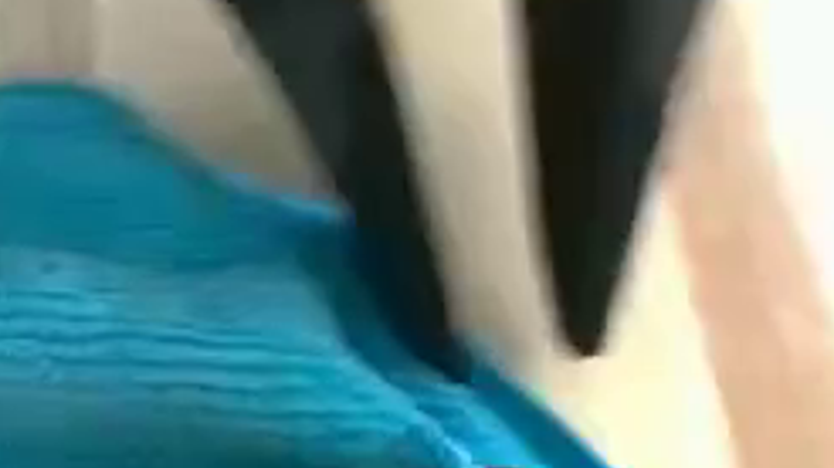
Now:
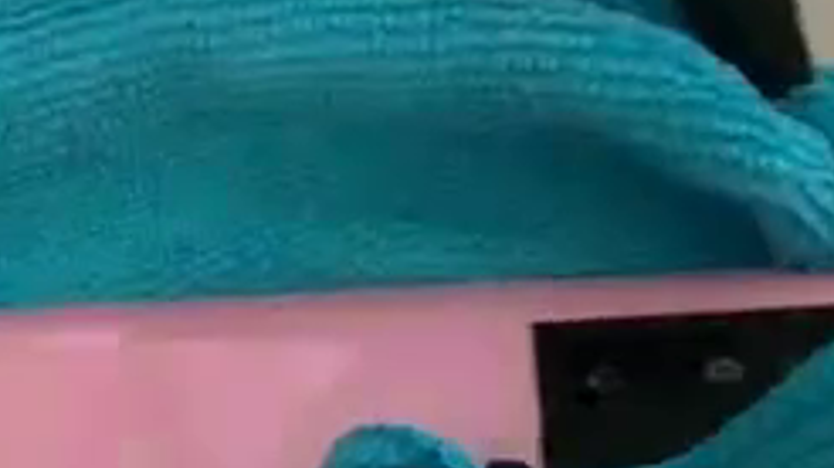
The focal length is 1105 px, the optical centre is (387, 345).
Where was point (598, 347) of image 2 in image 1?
out of view
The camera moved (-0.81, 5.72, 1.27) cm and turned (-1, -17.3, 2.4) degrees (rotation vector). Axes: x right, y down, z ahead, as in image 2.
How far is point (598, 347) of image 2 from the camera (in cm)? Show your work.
Match in image 1: out of view, so can't triangulate
Depth by eye ≈ 11.5 cm
